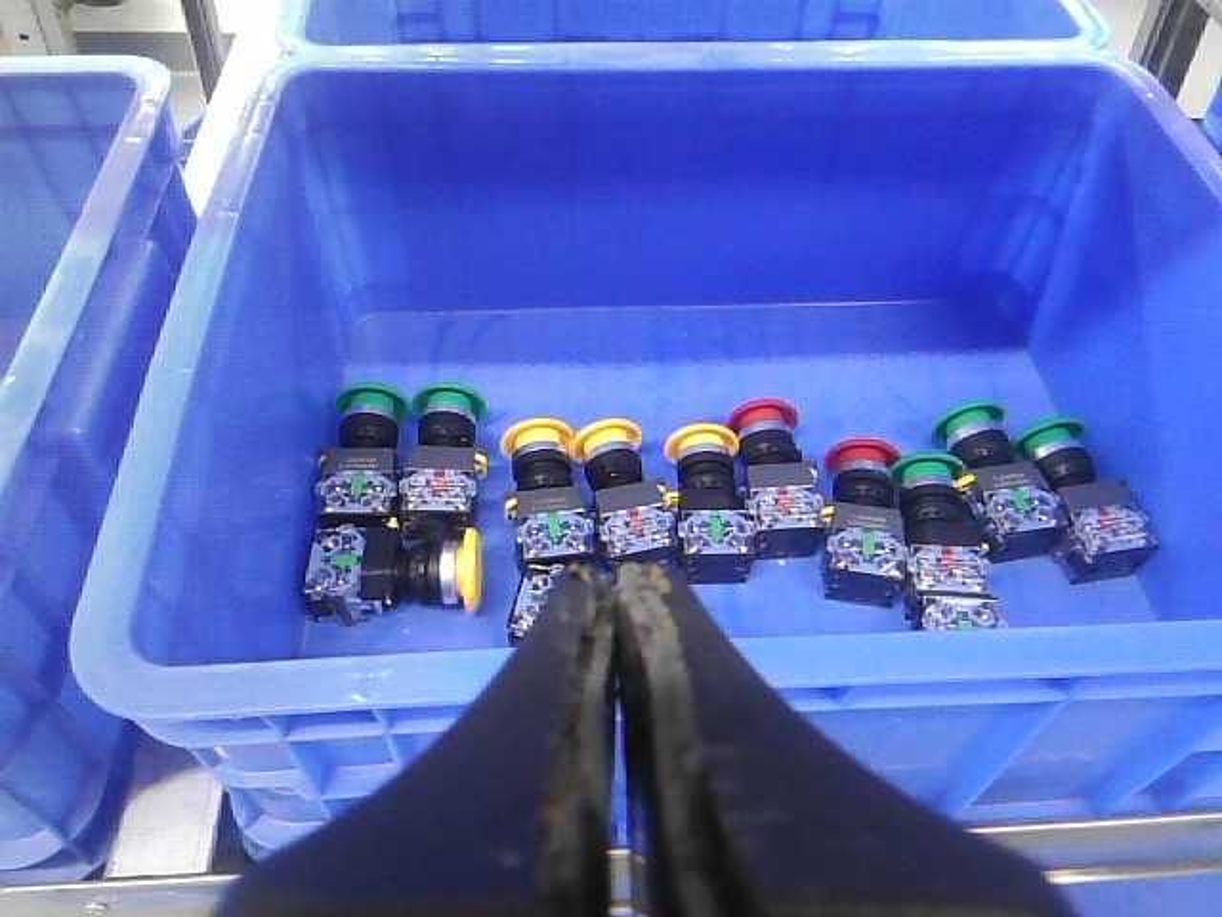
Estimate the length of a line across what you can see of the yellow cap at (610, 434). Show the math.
Actual size ~ 3.5 cm
Endpoints: (572, 446), (638, 427)
Apparent size = sqrt((638 - 572)**2 + (446 - 427)**2) = 69 px
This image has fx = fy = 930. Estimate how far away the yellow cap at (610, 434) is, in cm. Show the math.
Distance from the camera = focal length * actual size / apparent size = 930 * 3.5 / 69 = 47.2 cm
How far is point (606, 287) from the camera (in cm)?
55.6
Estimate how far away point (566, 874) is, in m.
0.06
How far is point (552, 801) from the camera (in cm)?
6.6
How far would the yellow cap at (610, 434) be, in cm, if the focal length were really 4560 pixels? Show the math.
Distance from the camera = focal length * actual size / apparent size = 4560 * 3.5 / 69 = 231.3 cm
